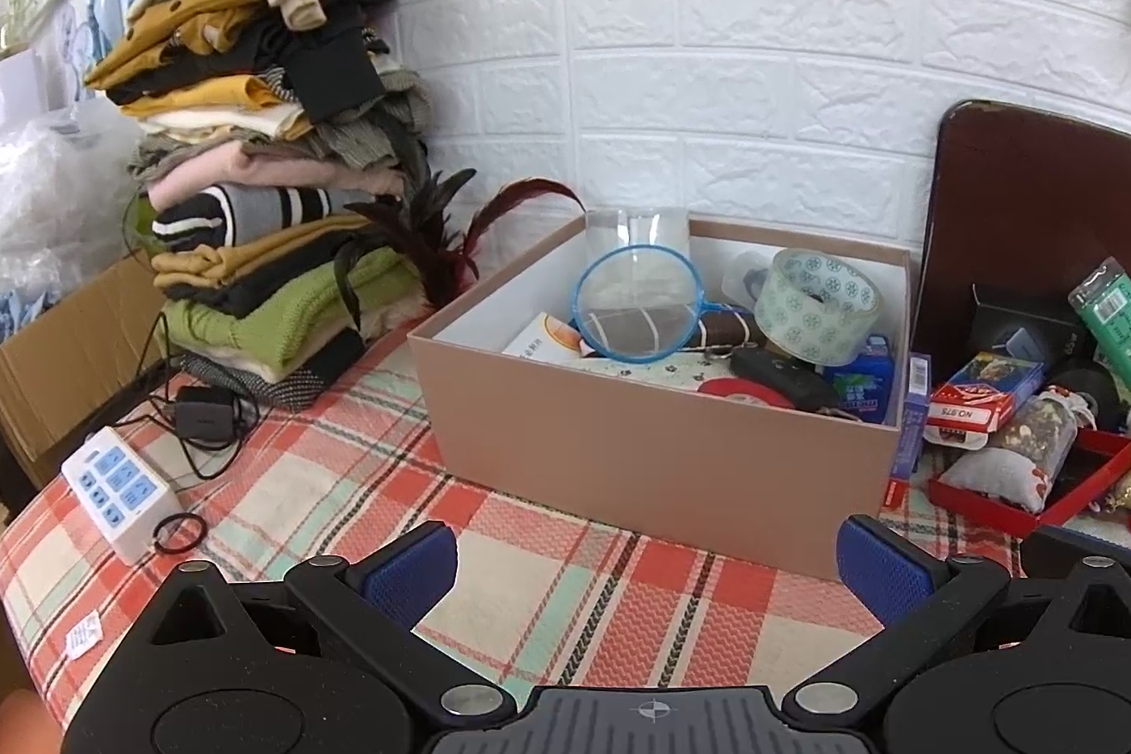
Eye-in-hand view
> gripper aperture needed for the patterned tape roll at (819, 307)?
8.4 centimetres
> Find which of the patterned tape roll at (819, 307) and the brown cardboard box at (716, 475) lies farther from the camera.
the patterned tape roll
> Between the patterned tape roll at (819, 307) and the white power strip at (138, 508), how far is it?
55.8 centimetres
